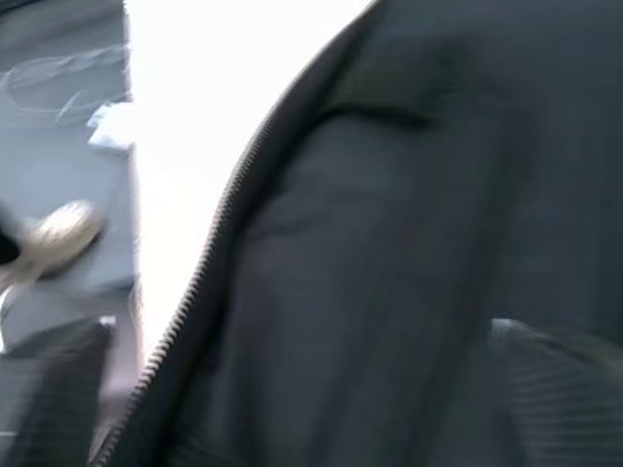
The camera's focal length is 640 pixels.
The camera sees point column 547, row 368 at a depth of 9.3 cm.
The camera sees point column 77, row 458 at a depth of 7.9 cm.
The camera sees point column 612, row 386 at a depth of 7.7 cm.
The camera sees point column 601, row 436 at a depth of 7.8 cm.
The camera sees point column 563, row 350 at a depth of 9.0 cm.
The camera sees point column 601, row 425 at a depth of 7.8 cm.
